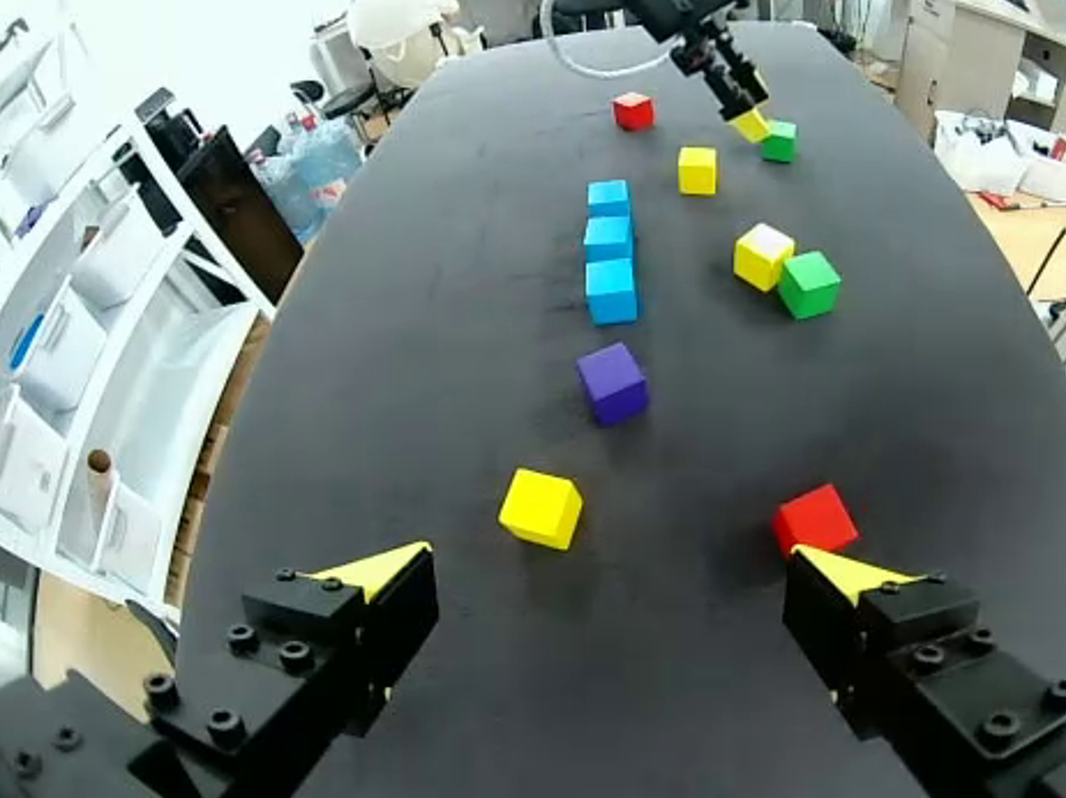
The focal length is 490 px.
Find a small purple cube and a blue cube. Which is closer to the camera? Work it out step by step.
Small purple cube: at (614, 381), depth ≈ 26.5 cm
Blue cube: at (610, 277), depth ≈ 30.9 cm
Compare the depths: 26.5 < 30.9
Closer: small purple cube
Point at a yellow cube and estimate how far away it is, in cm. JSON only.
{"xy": [543, 503], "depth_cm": 23.1}
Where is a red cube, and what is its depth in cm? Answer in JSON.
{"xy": [813, 520], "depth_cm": 20.8}
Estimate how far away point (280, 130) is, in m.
1.81
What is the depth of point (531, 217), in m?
0.41
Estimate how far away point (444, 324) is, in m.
0.35
